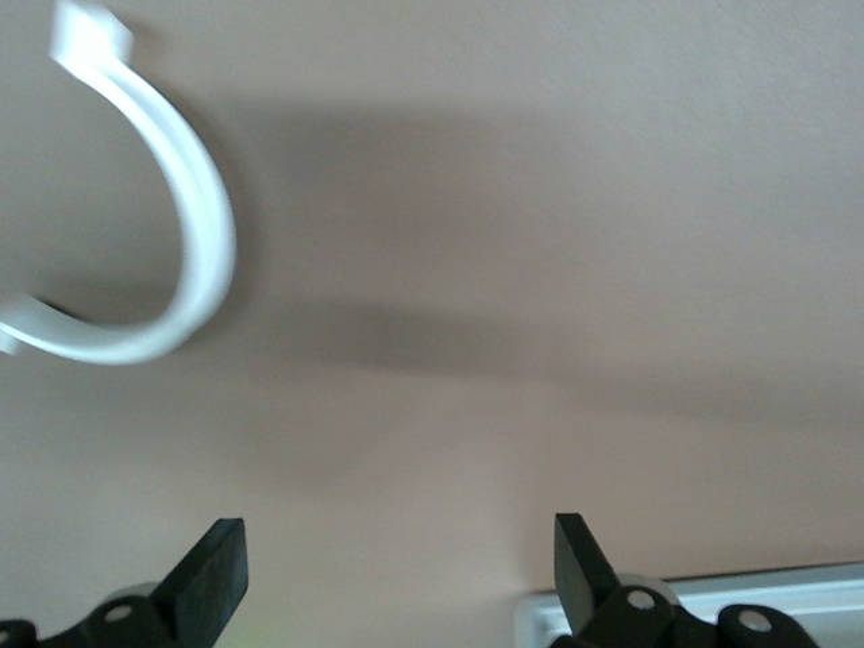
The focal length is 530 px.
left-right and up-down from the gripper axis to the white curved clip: 139 millimetres to the left / 180 millimetres up
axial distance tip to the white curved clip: 76 millimetres
